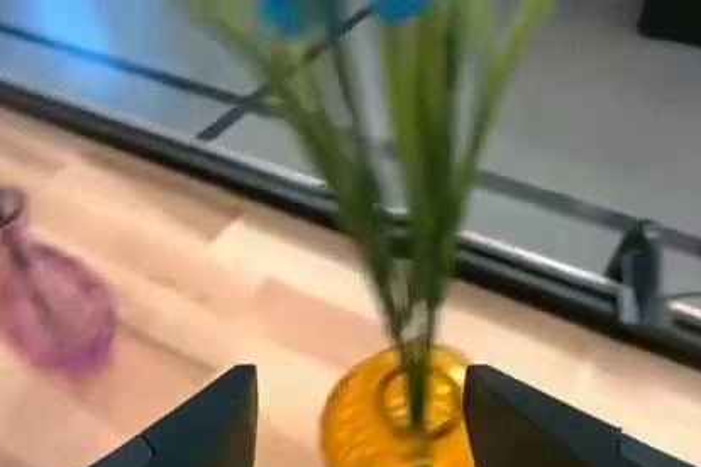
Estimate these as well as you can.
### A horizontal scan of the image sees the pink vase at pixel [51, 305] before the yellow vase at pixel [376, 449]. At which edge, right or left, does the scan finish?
right

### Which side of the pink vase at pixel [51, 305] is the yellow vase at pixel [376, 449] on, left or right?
right

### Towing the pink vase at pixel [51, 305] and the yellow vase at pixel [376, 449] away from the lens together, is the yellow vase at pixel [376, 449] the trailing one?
yes

